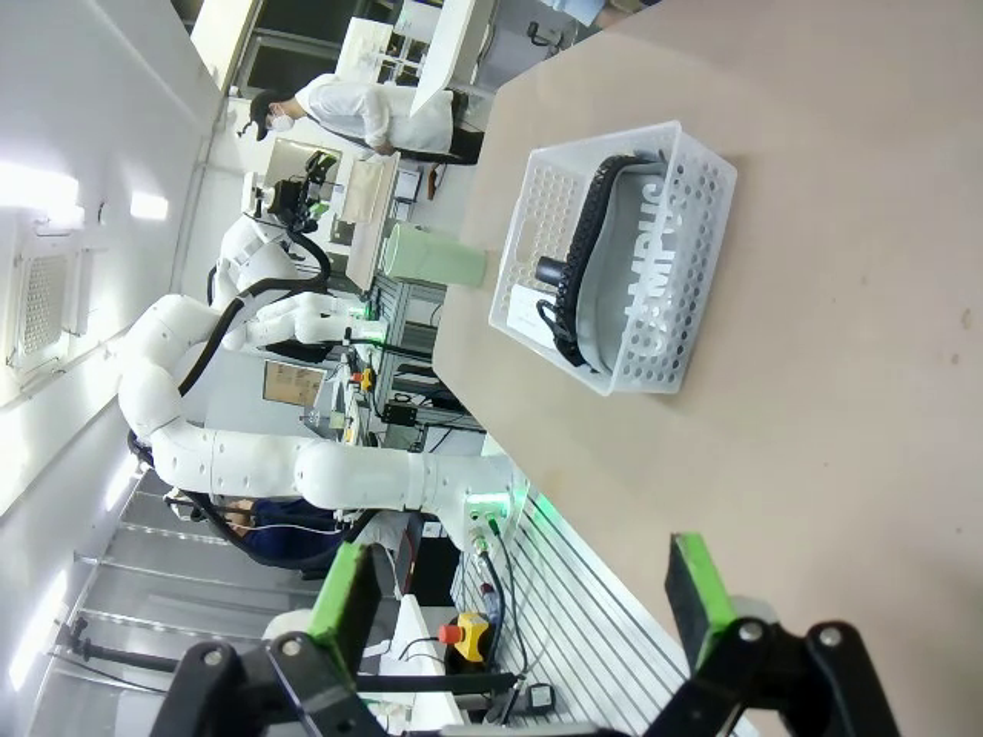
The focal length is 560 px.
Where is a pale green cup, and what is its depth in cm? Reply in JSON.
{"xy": [438, 254], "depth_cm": 90.8}
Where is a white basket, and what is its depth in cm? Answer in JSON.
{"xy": [699, 200], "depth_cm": 39.1}
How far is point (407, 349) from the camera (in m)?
2.402
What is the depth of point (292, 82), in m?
4.233
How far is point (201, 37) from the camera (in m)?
3.621
